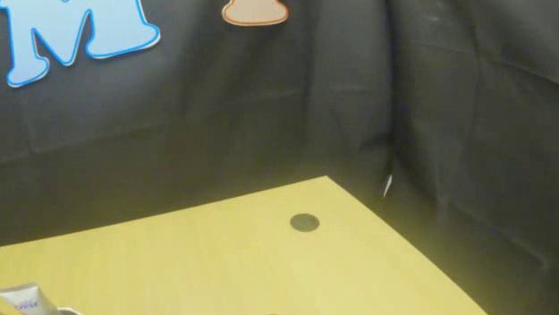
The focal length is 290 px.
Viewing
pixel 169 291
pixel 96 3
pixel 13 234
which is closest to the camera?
pixel 169 291

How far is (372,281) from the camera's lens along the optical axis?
0.382 meters

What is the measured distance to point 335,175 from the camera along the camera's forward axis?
789mm

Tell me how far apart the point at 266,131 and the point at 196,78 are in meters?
0.211

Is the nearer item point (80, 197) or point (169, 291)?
point (169, 291)

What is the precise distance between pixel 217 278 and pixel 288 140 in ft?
1.377

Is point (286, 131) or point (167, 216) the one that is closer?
point (167, 216)

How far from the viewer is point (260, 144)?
675 mm

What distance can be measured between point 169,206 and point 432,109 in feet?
2.199

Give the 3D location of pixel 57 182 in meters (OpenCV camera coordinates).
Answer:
(-0.487, 0.046, 0.498)

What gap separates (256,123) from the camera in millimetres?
652

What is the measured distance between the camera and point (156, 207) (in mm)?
613

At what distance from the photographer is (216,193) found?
2.187 ft

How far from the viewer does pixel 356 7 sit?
0.619 meters

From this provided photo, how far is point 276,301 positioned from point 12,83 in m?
0.698

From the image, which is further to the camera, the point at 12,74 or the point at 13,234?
the point at 13,234

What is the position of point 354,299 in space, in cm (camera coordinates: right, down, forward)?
(11.7, 21.7, 35.1)

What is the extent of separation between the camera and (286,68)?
64.3 centimetres

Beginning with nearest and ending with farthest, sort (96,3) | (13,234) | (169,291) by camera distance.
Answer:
(169,291) → (96,3) → (13,234)

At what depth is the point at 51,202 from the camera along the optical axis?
502mm

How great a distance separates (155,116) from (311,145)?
1.269 feet

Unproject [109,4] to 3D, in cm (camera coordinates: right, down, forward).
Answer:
(-30.9, -37.2, 43.1)

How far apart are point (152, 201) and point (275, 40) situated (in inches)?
19.99
